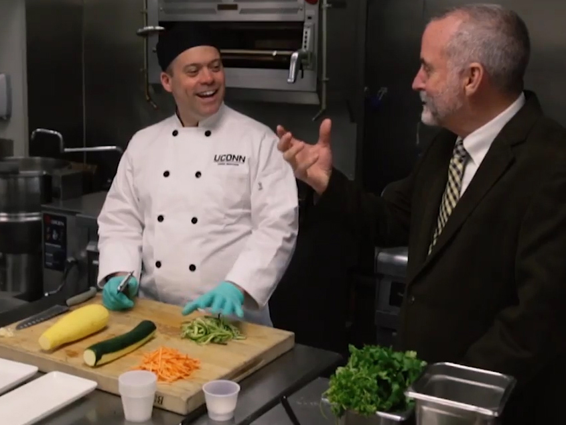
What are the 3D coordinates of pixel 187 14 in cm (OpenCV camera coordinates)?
(-36, -76, 285)

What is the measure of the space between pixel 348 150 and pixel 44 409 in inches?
74.0

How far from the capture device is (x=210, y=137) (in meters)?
1.96

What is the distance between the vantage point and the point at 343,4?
107 inches

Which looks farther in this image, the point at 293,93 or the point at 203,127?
the point at 293,93

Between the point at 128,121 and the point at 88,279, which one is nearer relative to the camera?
the point at 88,279

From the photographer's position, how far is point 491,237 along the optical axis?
1.41 meters

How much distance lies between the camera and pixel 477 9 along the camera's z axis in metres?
1.46

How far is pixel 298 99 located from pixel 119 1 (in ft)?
3.65

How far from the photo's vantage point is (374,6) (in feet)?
9.24

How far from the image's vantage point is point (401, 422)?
0.98m

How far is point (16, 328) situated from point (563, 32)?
197 cm

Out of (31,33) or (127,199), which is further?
(31,33)

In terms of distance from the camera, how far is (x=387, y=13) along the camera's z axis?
281cm

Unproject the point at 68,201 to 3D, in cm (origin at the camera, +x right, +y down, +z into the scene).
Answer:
(-85, -4, 294)

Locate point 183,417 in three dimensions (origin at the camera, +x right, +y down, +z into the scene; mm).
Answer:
(-165, 341, 1238)

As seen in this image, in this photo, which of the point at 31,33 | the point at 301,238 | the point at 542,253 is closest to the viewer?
the point at 542,253

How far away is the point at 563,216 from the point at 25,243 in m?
2.24

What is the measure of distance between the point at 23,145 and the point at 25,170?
28 centimetres

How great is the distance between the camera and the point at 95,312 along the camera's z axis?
1.53 m

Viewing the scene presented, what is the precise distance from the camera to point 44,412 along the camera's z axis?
122 cm

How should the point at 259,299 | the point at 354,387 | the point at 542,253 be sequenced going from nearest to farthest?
the point at 354,387 → the point at 542,253 → the point at 259,299

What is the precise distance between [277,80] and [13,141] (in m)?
1.35
